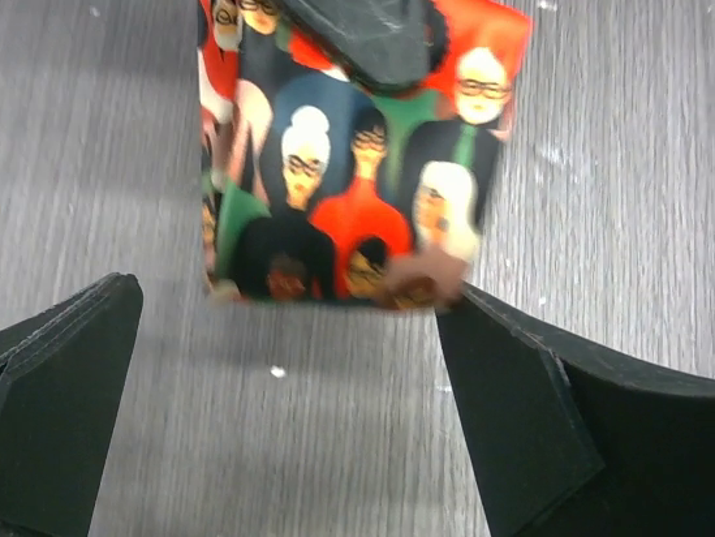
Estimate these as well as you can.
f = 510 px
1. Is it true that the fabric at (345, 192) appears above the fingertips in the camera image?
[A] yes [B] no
A
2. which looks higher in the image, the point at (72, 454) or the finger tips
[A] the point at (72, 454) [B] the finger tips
B
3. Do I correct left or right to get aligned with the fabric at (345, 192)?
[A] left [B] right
B
